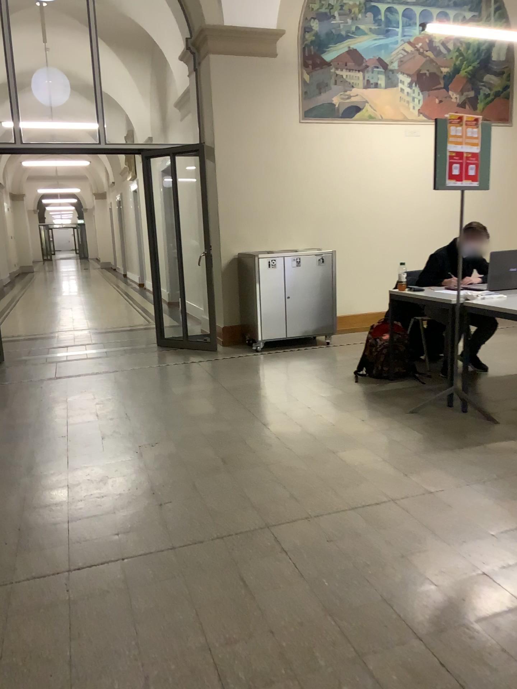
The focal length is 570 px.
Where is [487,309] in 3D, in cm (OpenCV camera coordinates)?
(145, -17, 361)

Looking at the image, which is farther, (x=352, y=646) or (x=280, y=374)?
(x=280, y=374)

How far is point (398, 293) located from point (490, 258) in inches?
30.9

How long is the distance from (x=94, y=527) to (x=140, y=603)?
605mm

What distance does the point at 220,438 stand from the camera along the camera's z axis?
343cm

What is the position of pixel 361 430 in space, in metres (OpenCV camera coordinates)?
(0.63, 0.57, 3.47)

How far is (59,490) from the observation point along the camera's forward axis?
9.30ft

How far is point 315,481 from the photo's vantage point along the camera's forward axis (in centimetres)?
280

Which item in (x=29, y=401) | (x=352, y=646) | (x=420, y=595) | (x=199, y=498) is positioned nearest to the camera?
(x=352, y=646)

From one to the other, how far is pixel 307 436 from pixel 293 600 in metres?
1.55

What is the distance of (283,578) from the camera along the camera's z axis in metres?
2.04

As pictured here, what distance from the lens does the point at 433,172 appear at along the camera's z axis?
3477 millimetres

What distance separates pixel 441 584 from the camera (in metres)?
1.95

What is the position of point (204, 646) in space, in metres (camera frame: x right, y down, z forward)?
(-0.16, 0.93, 1.72)

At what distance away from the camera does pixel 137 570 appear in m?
2.12

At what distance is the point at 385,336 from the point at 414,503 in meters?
2.23

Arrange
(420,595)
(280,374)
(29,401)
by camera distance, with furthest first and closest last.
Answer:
(280,374), (29,401), (420,595)

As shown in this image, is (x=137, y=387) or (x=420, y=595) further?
(x=137, y=387)

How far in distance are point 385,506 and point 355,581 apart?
1.91ft

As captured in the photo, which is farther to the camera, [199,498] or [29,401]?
[29,401]

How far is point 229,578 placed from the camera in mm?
2051

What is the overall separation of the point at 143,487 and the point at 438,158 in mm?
2546

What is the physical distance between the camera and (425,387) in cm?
429
